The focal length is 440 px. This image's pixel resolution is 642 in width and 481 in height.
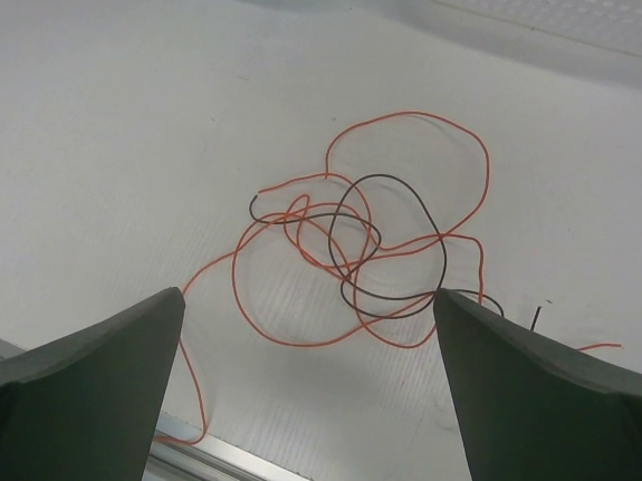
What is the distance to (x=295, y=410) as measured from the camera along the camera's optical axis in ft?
1.011

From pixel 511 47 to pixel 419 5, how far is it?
84 millimetres

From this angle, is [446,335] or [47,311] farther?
[47,311]

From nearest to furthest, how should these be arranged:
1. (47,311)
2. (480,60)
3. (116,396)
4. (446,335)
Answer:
(116,396) → (446,335) → (47,311) → (480,60)

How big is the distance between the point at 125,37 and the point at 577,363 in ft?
1.355

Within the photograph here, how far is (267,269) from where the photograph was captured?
32.9 cm

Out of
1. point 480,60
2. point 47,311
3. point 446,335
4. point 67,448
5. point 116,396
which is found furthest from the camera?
point 480,60

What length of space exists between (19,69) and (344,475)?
424 mm

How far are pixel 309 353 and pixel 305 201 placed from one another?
11.5cm

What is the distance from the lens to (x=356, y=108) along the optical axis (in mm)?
352

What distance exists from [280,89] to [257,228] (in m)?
0.117

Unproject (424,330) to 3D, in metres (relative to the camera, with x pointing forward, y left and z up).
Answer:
(0.315, -0.075, -0.066)

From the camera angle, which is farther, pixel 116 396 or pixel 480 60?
pixel 480 60

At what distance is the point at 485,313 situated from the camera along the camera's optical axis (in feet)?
0.387

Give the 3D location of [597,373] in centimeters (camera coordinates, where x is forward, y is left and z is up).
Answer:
(7.9, -5.0, -2.4)

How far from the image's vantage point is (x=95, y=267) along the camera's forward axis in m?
0.334

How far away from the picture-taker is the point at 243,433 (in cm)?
30.6

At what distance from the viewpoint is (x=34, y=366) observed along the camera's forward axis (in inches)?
3.13

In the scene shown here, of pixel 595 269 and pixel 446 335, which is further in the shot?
pixel 595 269

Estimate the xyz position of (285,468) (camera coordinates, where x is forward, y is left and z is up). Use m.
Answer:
(0.301, 0.025, -0.161)

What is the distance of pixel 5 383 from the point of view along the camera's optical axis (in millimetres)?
69

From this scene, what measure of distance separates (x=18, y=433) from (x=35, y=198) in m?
0.342

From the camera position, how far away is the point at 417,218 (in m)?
0.332
